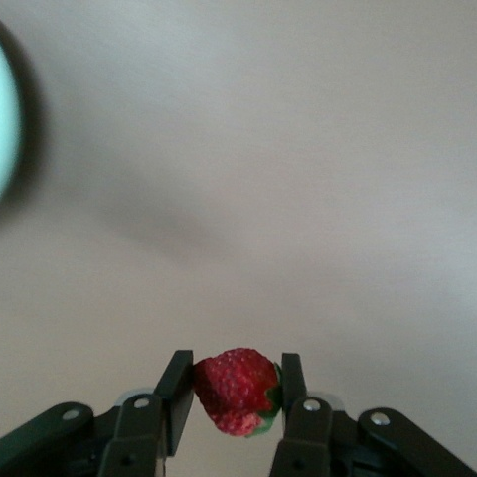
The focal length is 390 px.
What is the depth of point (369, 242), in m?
0.292
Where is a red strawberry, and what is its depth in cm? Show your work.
Location: (234, 390)
Edge pixels: (238, 348), (238, 436)
Apparent size = 436 - 348 = 88 px
True size ~ 3.2 cm
Depth = focal length * true size / apparent size = 390 * 3.2 / 88 = 14.2 cm
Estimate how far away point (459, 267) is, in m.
0.290
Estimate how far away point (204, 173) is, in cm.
29.1
